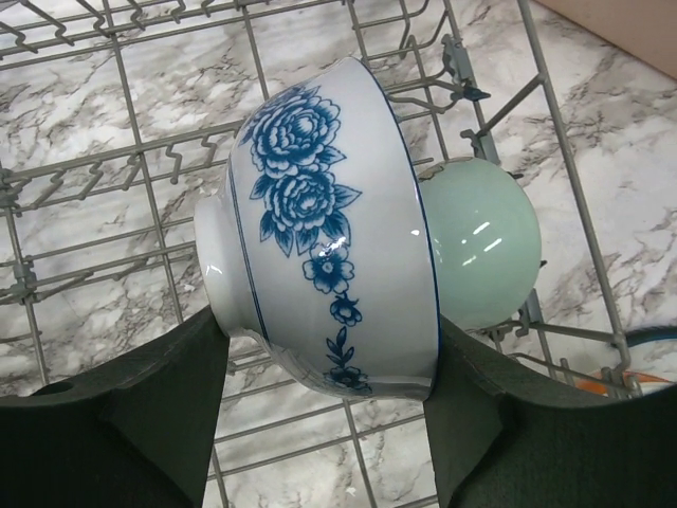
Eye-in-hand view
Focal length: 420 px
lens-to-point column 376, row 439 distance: 35.9cm
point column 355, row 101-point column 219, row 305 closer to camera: Point column 355, row 101
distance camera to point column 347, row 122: 9.4cm
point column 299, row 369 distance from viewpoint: 11.5cm
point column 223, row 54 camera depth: 38.2cm
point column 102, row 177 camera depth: 36.5cm
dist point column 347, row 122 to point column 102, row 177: 34.8cm
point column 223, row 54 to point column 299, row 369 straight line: 36.0cm
